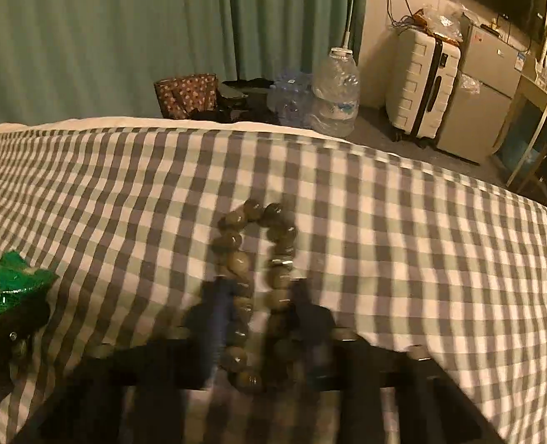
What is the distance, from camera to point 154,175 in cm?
15.2

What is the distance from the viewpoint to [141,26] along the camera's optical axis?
734 mm

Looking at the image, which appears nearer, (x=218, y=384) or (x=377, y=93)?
(x=218, y=384)

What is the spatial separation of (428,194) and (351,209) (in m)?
0.057

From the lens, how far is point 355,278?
11.8 centimetres

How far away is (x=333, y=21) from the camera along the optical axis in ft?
3.872

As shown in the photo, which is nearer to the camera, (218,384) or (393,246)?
(218,384)

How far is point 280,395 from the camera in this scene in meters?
0.089

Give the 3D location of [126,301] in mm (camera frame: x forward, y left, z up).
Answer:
(110, 74, -41)

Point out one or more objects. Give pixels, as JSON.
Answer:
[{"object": "bead bracelet", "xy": [256, 260]}]

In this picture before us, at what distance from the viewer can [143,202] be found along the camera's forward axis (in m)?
0.143

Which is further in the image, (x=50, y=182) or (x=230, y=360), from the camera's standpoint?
(x=50, y=182)

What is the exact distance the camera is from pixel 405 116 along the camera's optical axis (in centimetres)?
112.2

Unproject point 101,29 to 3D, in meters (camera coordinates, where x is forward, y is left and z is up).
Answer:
(0.542, 0.585, 0.671)

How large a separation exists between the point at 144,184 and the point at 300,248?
0.105 meters

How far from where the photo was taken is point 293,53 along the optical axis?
140.9 cm

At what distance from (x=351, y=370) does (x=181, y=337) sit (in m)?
0.053

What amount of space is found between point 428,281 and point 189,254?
12.7cm
